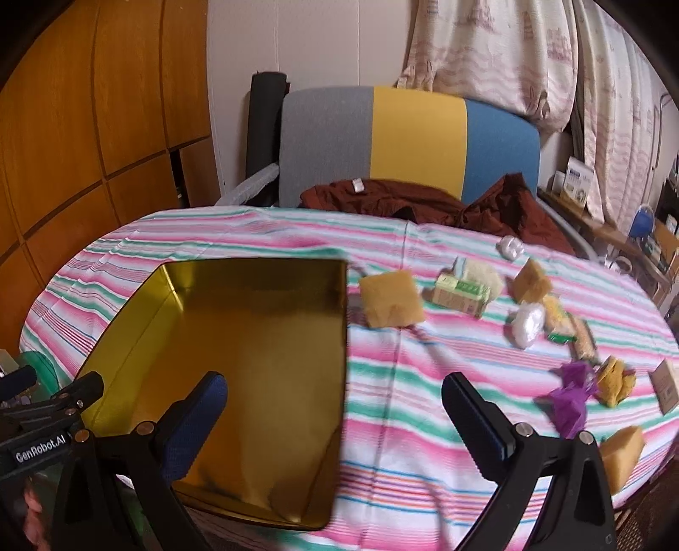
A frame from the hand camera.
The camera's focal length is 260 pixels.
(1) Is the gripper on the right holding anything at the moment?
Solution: No, its jaws are open and nothing is between them.
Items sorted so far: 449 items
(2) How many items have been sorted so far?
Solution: So far, 449 items have been sorted.
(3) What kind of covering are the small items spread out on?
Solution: They are on a striped cloth in pink, green and white.
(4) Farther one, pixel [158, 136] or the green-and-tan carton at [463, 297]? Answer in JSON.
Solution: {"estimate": "pixel [158, 136]"}
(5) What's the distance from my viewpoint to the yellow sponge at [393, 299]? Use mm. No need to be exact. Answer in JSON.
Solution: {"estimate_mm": 269}
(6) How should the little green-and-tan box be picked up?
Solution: Gently by its sides, without crushing it.
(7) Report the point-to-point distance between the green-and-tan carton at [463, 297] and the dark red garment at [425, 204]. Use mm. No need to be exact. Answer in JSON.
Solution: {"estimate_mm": 709}
